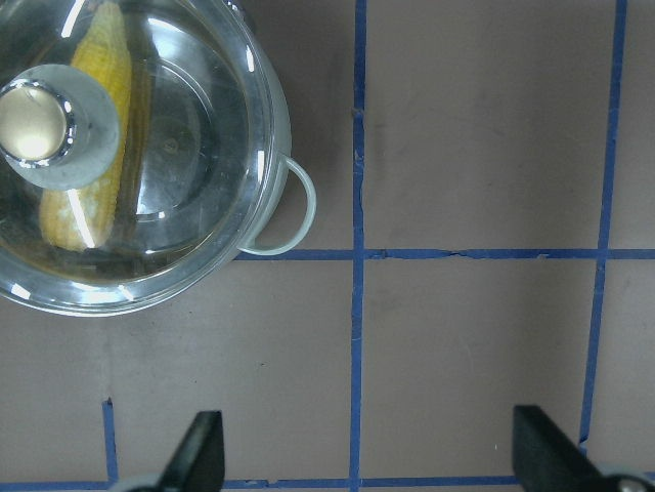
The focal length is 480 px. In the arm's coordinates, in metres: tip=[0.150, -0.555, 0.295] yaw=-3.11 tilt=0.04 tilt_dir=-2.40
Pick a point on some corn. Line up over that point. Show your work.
Corn: pixel (76, 217)
Where the gripper would land: (334, 280)
Error right in the image ≈ -0.180 m
Error up in the image ≈ 0.067 m
Image right, in the arm's axes = (cos(yaw), sin(yaw)) = (cos(-3.11), sin(-3.11)) = (-1.000, -0.032)
Image up, in the arm's axes = (-sin(yaw), cos(yaw)) = (0.032, -1.000)
Move = error right × image right + error up × image up = -0.180 × (-1.000, -0.032) + 0.067 × (0.032, -1.000) = (0.182, -0.061) m
Goal = tip + move = (0.150, -0.555) + (0.182, -0.061) = (0.332, -0.616) m
Distance to move = √(0.182² + (-0.061)²) = 0.192 m
Lined up before moving (within 0.02 m)? 0.192 ≥ 0.02, so no
